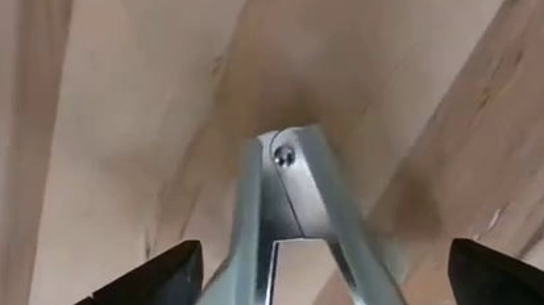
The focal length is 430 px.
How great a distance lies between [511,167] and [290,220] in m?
0.061

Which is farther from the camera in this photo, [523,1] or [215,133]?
[215,133]

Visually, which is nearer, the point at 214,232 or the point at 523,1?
the point at 523,1

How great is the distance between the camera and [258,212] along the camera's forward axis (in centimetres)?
10.1

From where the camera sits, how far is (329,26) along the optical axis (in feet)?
0.346

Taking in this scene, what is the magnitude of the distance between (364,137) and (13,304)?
0.472ft

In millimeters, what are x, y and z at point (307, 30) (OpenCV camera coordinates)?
(9, -30, 107)

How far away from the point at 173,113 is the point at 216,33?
0.026m

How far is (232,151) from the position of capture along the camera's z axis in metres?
0.122

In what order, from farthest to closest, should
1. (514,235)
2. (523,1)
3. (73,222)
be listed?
1. (73,222)
2. (514,235)
3. (523,1)

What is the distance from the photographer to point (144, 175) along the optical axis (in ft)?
0.427

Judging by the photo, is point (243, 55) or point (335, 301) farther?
point (335, 301)

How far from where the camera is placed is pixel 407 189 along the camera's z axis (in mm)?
117

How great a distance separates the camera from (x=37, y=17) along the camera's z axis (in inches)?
4.72

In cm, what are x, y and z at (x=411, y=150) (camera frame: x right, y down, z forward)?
(3.7, 0.0, 11.3)

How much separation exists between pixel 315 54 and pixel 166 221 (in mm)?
70

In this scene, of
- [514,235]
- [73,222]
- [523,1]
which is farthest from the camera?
[73,222]

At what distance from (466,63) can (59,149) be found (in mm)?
118

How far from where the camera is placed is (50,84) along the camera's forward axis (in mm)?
127

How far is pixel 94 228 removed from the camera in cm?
14.0

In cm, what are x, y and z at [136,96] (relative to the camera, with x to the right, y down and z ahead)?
(-3.8, -1.6, 12.3)

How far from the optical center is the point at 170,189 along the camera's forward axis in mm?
132

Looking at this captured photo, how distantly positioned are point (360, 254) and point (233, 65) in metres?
0.058
